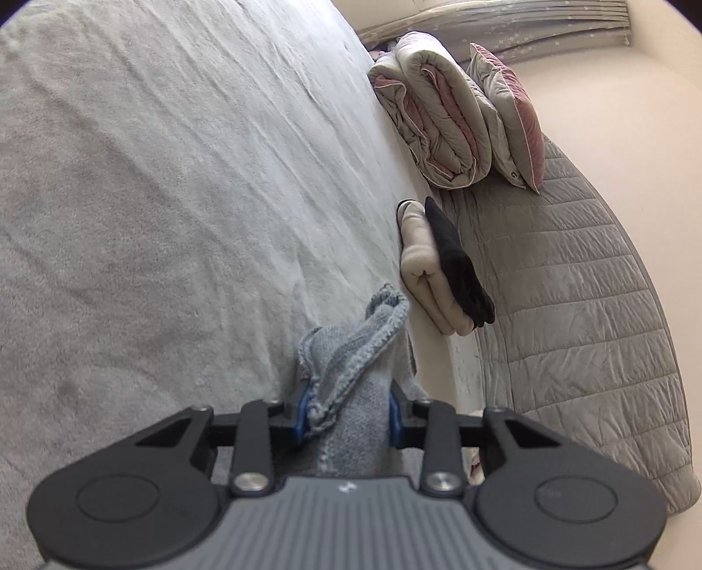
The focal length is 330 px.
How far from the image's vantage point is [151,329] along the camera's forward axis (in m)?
0.10

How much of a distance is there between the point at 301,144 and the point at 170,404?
0.23 metres

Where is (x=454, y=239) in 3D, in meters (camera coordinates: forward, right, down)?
(0.401, 0.139, -0.089)

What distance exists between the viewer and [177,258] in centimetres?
11.8

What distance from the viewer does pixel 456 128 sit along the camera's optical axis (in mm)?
845

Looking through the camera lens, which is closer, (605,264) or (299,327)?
(299,327)

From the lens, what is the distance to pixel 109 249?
0.09 meters

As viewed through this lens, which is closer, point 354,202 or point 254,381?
point 254,381

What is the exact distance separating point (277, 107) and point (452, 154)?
0.85 m

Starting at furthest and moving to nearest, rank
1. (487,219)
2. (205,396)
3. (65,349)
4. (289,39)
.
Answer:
(487,219), (289,39), (205,396), (65,349)

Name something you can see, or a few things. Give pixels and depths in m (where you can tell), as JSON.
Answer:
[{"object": "pale bed sheet", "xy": [176, 197], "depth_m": 0.123}, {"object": "pillow", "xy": [511, 119], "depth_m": 0.788}, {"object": "grey knitted garment", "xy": [351, 373]}, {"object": "folded beige garment", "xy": [421, 272], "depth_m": 0.414}, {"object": "grey quilted cover", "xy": [571, 298], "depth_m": 0.757}, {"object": "rolled grey-pink quilt", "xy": [435, 114], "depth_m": 0.818}]

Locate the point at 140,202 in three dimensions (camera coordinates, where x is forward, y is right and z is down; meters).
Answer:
(0.105, -0.080, -0.041)

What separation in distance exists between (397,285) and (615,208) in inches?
43.74

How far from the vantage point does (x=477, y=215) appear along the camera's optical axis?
1010 mm

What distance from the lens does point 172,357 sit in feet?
0.35

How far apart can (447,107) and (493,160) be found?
0.896 ft

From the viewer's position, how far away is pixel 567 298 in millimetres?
761

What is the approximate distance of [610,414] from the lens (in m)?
0.57
